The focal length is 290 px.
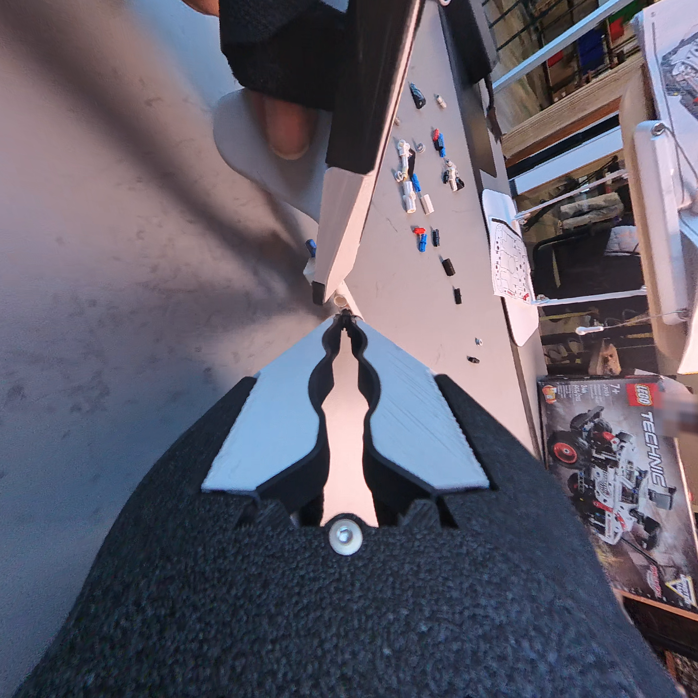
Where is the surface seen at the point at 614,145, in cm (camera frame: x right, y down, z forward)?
(242.7, -186.5, 268.0)

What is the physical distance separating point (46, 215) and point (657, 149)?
47.2 cm

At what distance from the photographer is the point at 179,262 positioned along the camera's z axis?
11.8cm

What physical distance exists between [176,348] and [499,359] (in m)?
0.359

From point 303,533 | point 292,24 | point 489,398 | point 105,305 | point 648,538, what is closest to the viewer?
point 303,533

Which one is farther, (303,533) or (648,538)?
(648,538)

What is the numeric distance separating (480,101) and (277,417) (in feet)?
1.914

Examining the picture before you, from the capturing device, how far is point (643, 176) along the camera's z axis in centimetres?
30.8

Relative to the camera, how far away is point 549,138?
1976 millimetres

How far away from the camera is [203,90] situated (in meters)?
0.133

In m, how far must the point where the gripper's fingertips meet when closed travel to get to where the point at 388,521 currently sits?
0.124

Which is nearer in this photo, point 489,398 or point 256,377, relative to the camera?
point 256,377

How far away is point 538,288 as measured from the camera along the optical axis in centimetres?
204.3

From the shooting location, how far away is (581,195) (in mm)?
3675

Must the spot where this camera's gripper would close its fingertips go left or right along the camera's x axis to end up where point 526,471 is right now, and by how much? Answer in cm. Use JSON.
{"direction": "right", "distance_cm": 4.1}

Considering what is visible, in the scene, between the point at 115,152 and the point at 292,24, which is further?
the point at 115,152

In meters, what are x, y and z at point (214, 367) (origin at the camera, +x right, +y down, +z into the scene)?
(-0.056, 0.008, 0.123)

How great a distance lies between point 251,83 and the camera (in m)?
0.082

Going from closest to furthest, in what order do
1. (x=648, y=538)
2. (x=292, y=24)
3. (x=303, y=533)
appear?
(x=303, y=533) → (x=292, y=24) → (x=648, y=538)

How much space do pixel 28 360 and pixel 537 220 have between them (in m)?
4.252

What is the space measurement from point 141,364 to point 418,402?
97mm

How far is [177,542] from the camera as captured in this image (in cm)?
5.4

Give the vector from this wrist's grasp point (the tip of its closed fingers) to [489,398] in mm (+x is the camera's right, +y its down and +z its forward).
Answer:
(158, 71, 176)

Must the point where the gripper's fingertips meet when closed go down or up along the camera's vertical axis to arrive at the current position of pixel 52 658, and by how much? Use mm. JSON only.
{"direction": "down", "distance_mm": 59}

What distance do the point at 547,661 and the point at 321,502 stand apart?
0.124 m

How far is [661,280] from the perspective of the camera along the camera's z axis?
1.060 ft

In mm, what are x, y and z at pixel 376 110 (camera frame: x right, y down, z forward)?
(7, -63, 78)
